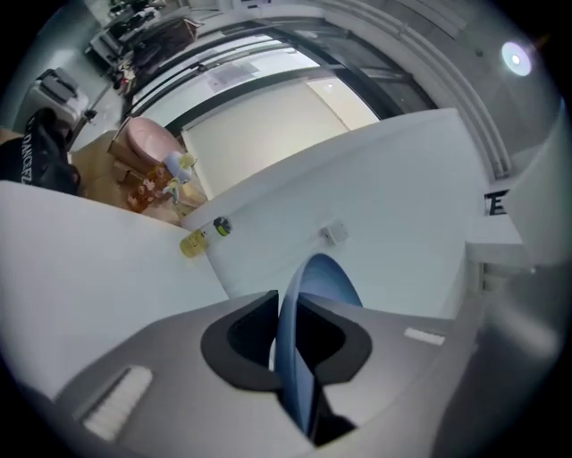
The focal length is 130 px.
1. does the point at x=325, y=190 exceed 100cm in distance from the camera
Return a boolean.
False
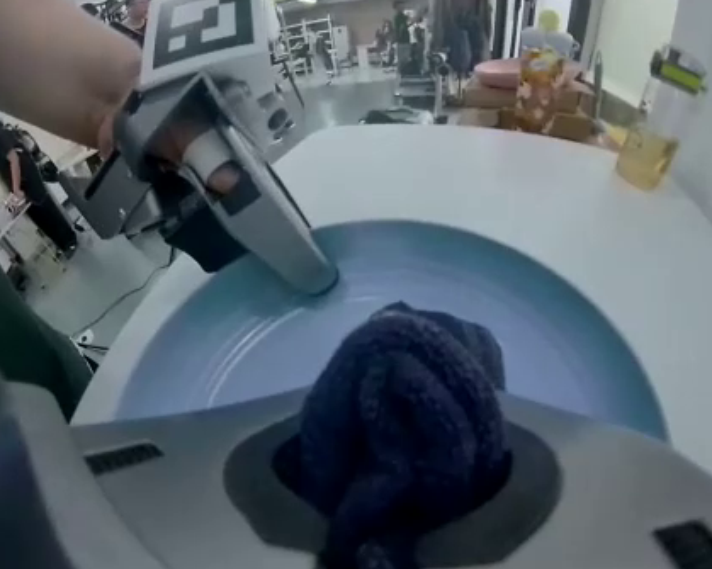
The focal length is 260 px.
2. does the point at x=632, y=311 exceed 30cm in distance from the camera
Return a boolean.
False
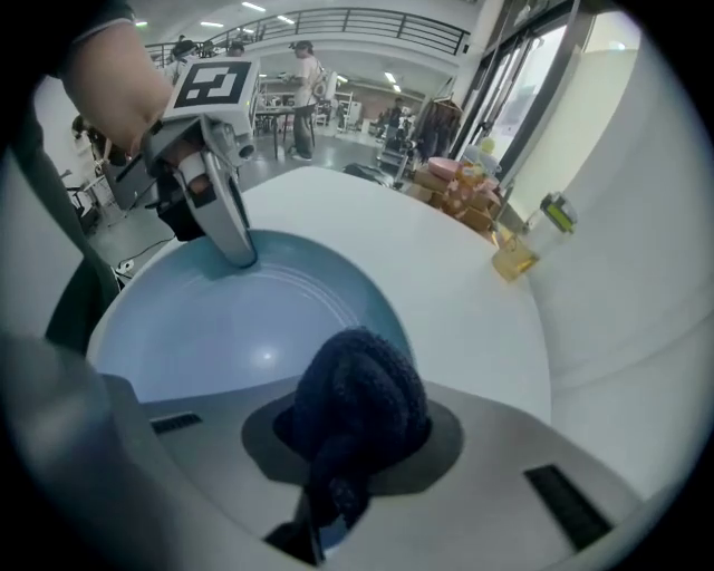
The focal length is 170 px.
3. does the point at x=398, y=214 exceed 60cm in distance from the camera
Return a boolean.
False
